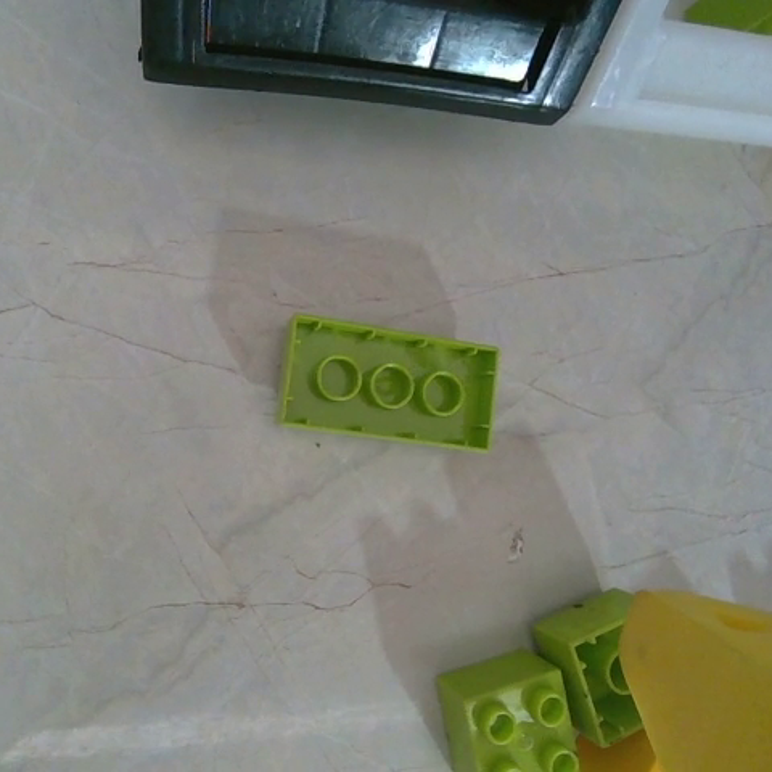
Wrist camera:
Suppose a hand presses on the camera-view right side of the square green brick at column 504, row 703 and shoves it sideways; will the square green brick at column 504, row 703 go away from the gripper or toward the gripper?
=> toward the gripper
Would taping a card over the right half of the image leave the square green brick at column 504, row 703 mostly uncovered?
=> no
If the robot collected items in top-down order as shown in the photo, which of the square green brick at column 504, row 703 or the long lime green brick at column 357, row 378 would be collected later?
=> the square green brick
